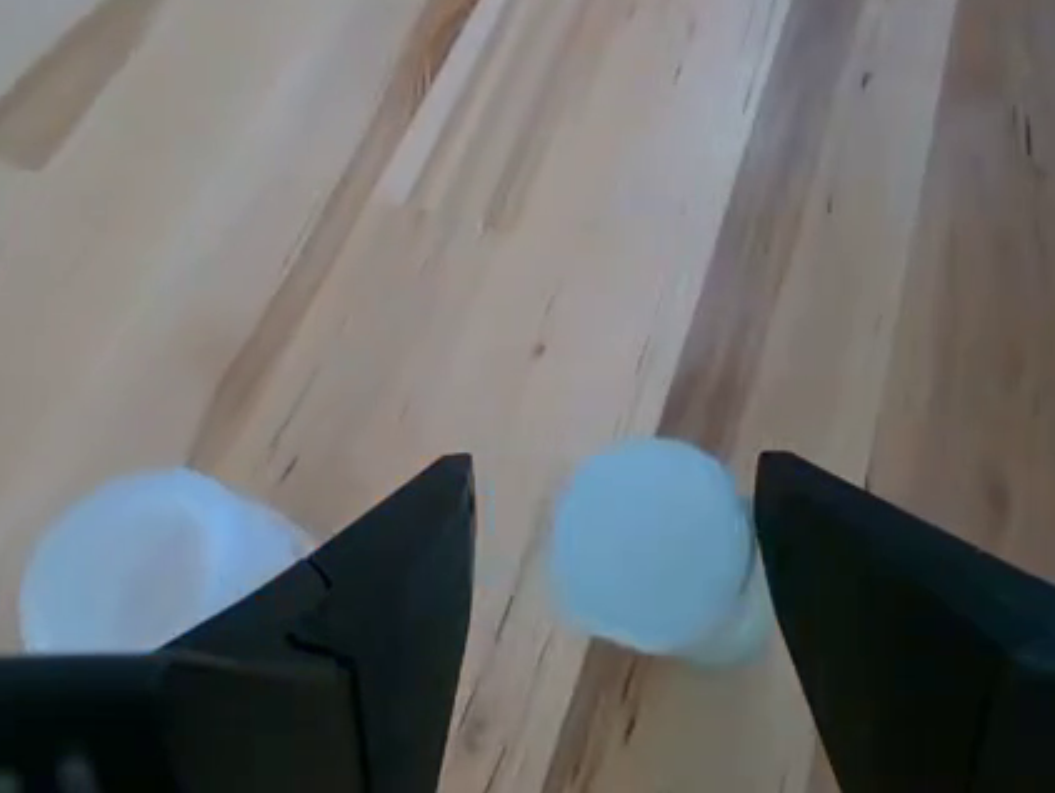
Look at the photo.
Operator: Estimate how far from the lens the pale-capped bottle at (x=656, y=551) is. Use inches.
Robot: Around 4.2 in.
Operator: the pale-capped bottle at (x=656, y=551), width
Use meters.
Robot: Around 0.027 m.
